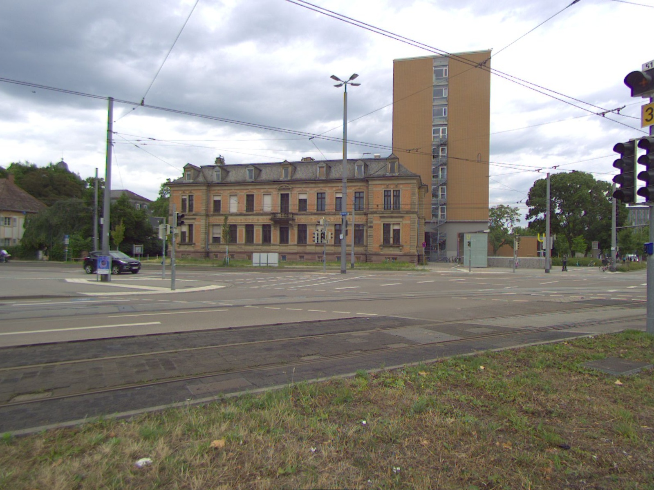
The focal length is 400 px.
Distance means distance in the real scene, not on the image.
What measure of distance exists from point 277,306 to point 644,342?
788 centimetres

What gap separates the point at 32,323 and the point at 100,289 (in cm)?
778

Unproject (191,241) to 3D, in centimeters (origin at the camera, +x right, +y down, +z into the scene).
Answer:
(-1951, -47, 5800)

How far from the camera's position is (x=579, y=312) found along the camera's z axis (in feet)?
34.4

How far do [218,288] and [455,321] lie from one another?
419 inches

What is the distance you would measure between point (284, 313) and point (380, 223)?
42.7 meters

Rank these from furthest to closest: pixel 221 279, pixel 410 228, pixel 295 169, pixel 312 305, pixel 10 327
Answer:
1. pixel 295 169
2. pixel 410 228
3. pixel 221 279
4. pixel 312 305
5. pixel 10 327

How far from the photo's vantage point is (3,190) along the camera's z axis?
64.7 meters

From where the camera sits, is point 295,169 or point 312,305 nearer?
point 312,305

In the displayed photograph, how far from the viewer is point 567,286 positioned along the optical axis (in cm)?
1883

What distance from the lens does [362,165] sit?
53.1m

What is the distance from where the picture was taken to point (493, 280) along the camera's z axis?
2152 cm

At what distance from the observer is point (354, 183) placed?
53.0m

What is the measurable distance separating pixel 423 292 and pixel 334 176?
129 ft

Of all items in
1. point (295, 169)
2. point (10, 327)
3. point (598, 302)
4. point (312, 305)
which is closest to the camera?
point (10, 327)

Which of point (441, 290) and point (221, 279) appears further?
point (221, 279)

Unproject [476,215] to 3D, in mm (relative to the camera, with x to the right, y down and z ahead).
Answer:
(27857, -5259, 74582)

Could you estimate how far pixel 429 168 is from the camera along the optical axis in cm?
7482

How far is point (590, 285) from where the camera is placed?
772 inches

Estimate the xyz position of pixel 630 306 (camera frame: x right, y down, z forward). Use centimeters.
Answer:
(897, 175, 1179)

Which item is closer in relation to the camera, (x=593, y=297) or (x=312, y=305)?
(x=312, y=305)

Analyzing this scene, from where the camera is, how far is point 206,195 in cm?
5847

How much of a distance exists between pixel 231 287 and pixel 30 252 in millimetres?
57376
